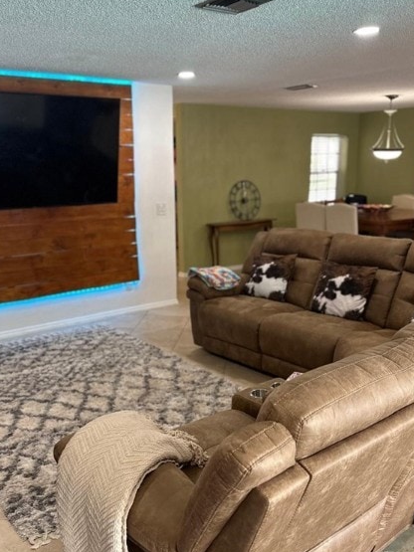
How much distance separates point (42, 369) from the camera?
13.7ft

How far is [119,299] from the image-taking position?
576 cm

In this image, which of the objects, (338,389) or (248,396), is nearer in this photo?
(338,389)

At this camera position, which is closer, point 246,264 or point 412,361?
point 412,361

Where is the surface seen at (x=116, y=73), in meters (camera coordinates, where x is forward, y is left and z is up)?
(4.73, 0.79, 1.78)

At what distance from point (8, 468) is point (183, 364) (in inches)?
69.5

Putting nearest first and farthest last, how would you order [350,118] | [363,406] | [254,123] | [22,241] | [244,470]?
[244,470] → [363,406] → [22,241] → [254,123] → [350,118]

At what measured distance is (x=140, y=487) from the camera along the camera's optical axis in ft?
5.33

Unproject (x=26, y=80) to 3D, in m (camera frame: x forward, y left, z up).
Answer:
(4.65, 1.57, 1.70)

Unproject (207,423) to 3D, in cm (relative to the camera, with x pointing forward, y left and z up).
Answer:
(236, 0, -66)

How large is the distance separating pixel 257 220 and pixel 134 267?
287cm

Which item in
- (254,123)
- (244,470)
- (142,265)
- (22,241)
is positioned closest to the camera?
(244,470)

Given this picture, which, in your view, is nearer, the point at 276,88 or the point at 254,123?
the point at 276,88

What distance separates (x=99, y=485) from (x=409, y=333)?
3.74 feet

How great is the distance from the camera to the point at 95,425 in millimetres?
1861

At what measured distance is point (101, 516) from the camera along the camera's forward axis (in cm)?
156

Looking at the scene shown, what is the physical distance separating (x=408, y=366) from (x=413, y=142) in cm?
799

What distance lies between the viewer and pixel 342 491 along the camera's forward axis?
1504mm

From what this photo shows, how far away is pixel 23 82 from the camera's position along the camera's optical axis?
463cm

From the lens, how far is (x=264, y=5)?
2.68 meters

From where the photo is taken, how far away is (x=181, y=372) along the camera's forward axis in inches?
162

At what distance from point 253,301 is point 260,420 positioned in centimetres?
304

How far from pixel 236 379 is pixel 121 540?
8.30ft
